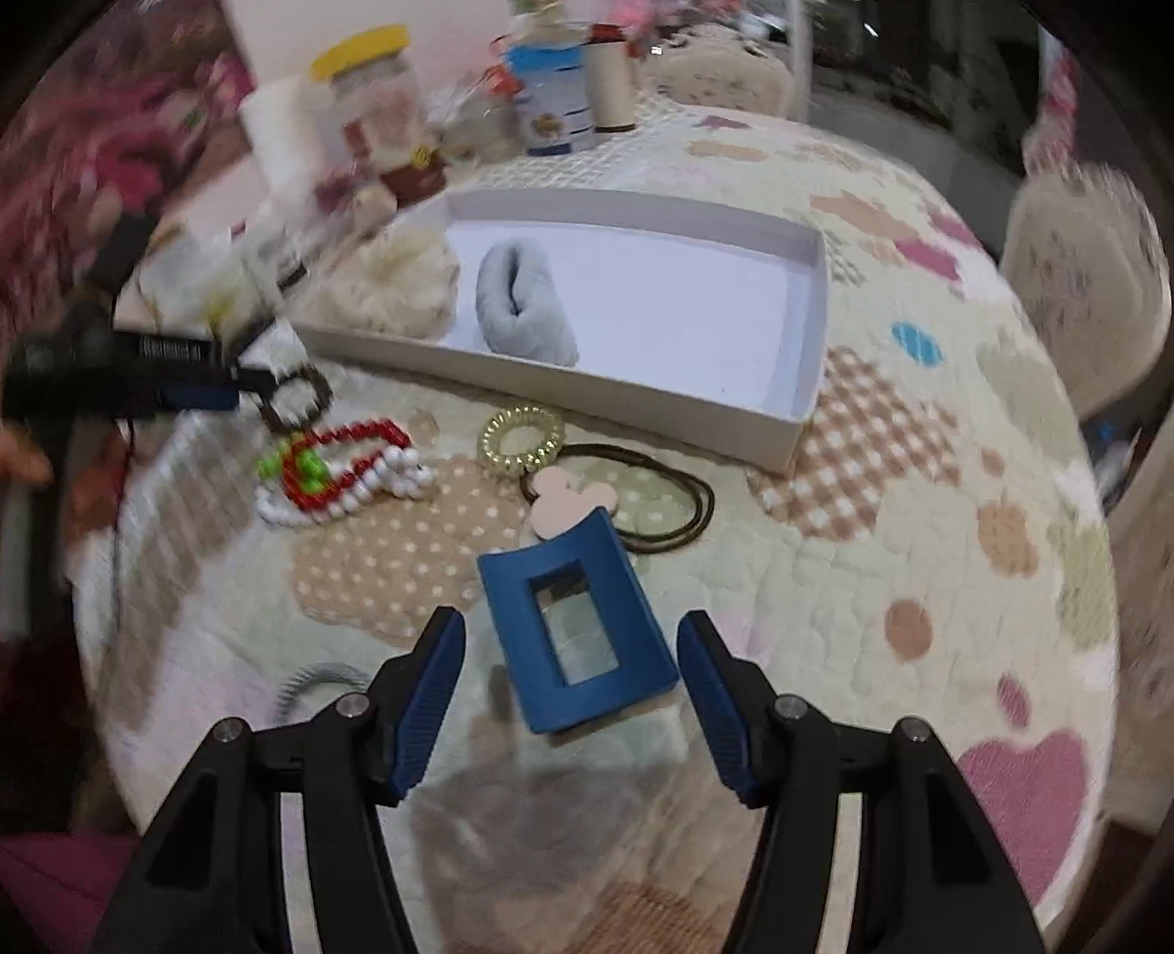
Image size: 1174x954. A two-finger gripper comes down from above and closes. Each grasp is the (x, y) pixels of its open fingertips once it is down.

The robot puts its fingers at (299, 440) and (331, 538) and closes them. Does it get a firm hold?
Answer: Yes

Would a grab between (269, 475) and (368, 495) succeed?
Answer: No

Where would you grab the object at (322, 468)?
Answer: [[324, 527], [332, 427]]

